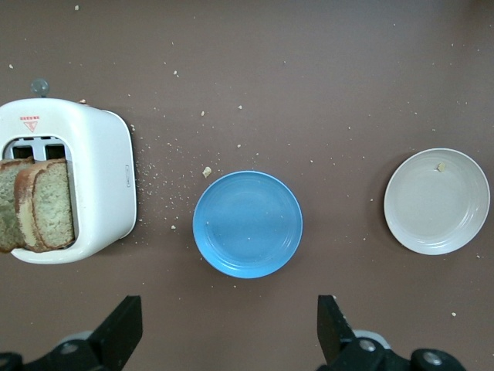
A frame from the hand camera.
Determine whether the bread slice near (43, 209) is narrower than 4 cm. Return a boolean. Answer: false
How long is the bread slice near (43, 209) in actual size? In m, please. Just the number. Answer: 0.104
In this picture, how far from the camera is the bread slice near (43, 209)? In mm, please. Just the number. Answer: 342
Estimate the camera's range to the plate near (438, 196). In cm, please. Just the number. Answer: 55.5
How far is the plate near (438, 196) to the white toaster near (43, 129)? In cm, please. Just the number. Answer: 64.8
